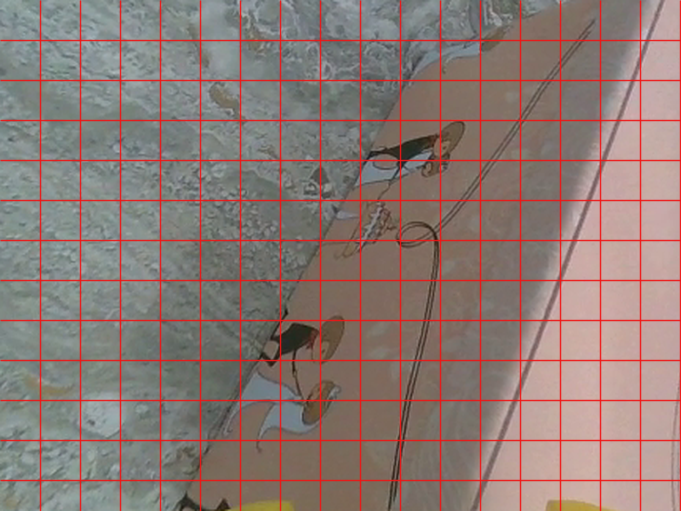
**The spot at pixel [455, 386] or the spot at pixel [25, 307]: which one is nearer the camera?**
The spot at pixel [455, 386]

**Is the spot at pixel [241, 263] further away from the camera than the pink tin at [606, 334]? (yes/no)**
Yes

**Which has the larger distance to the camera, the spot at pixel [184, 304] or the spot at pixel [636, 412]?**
The spot at pixel [184, 304]

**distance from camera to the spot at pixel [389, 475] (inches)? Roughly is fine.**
4 inches

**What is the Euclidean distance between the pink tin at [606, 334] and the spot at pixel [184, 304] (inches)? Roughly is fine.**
4 inches

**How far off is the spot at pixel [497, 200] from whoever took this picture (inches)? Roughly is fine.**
5 inches

